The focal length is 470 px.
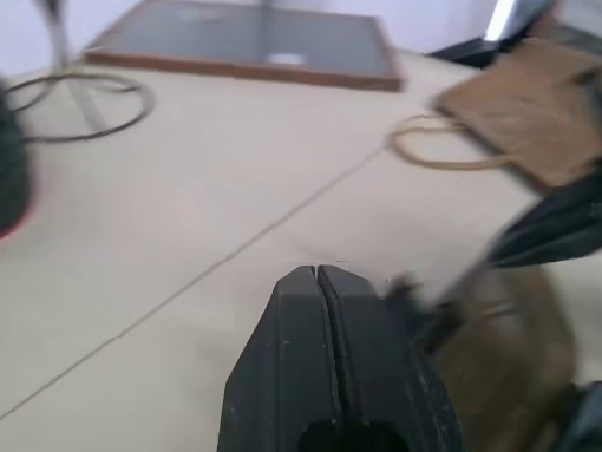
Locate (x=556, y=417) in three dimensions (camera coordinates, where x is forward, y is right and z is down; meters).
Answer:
(0.223, 0.121, 0.091)

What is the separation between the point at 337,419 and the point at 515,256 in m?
0.182

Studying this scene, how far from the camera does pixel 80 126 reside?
43.4 centimetres

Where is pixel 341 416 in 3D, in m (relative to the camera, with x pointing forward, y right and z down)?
(0.060, 0.005, 0.025)

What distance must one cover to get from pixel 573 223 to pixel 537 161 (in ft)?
0.765

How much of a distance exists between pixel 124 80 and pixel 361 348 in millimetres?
531

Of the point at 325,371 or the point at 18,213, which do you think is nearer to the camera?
the point at 325,371

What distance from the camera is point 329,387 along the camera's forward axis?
0.203 feet

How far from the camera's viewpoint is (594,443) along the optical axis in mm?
215

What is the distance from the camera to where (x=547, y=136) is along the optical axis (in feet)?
1.433

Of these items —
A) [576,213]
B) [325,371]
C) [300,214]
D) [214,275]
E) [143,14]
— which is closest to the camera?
[325,371]

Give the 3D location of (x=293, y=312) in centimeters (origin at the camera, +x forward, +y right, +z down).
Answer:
(7.2, -0.1, 1.3)

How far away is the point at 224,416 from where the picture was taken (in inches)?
2.53

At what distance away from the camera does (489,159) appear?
17.57 inches

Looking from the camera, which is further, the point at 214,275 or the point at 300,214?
the point at 300,214

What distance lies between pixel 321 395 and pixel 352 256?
267 millimetres

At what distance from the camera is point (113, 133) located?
1.420 ft

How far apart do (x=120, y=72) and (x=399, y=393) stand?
0.563m

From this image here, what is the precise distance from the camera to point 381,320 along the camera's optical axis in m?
0.072

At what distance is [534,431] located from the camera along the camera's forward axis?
8.45 inches

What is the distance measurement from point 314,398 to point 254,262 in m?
0.255

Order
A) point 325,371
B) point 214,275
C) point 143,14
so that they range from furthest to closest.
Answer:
point 143,14 > point 214,275 > point 325,371

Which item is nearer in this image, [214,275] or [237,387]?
[237,387]
